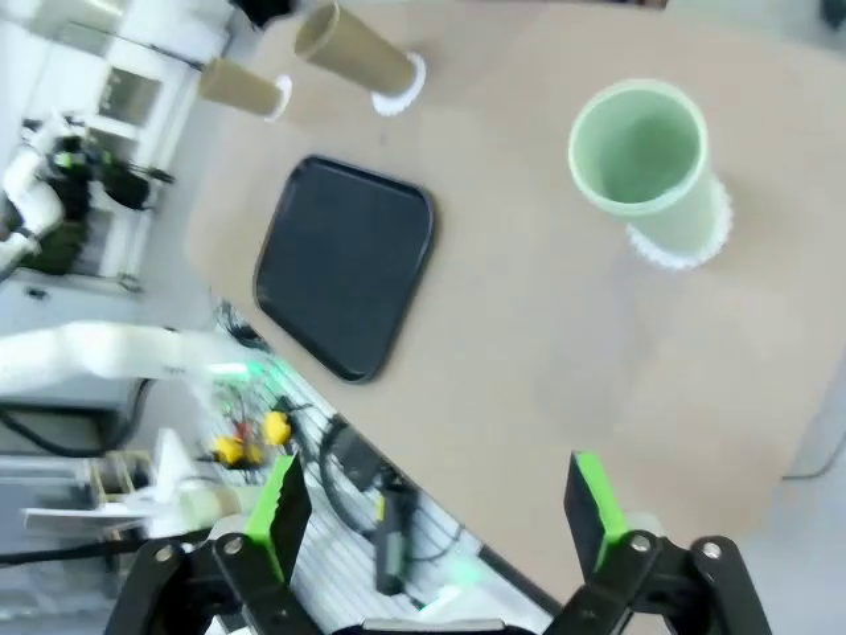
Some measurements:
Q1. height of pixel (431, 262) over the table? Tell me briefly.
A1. It's 0.0 cm up.

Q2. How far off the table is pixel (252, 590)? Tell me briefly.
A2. It's 37.6 cm up.

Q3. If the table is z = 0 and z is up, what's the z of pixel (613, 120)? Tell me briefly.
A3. It's 13.7 cm up.

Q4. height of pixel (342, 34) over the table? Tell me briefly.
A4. It's 14.2 cm up.

